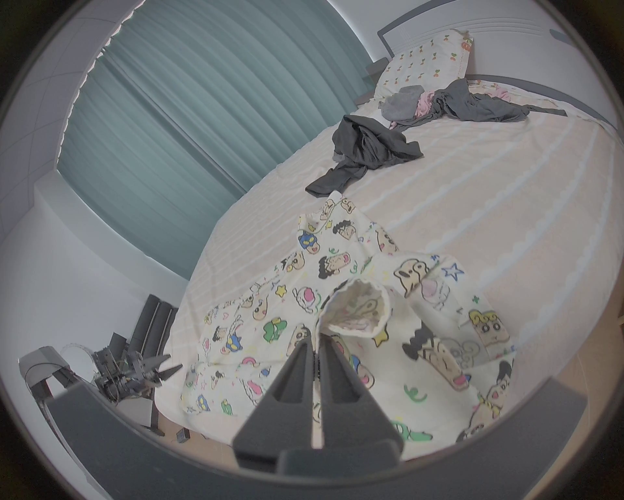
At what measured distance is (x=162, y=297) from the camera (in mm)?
1670

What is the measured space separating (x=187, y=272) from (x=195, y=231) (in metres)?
0.805

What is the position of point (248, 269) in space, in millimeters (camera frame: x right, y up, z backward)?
(-188, -56, -480)

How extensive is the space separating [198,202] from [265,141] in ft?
3.047

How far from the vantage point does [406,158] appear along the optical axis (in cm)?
32.5

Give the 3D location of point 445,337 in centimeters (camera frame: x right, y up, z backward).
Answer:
(13.6, -8.8, -13.0)

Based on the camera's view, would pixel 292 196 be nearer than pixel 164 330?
Yes

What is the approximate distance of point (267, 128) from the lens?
3.976ft

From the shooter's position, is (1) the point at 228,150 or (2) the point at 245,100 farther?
(1) the point at 228,150

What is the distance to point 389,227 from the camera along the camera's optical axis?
0.266 meters

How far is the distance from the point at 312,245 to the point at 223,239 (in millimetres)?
754

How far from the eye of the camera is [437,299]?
0.156 m

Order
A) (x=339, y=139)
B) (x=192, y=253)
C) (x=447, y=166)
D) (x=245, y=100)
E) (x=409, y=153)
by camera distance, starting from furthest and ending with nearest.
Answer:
(x=192, y=253) → (x=245, y=100) → (x=339, y=139) → (x=409, y=153) → (x=447, y=166)

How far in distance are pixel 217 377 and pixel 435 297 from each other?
382 mm

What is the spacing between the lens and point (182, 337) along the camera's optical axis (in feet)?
1.691

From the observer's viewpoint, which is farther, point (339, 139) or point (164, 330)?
point (164, 330)

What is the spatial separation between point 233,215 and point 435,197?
1.144 meters

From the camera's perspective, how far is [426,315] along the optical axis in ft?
0.511

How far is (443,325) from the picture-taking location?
0.454 feet

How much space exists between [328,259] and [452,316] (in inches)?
8.03

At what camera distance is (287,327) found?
0.848 feet

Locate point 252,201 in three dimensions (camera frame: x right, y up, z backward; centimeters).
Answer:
(-36.9, 30.4, -98.9)

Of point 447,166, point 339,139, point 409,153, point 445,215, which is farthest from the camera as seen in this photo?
point 339,139
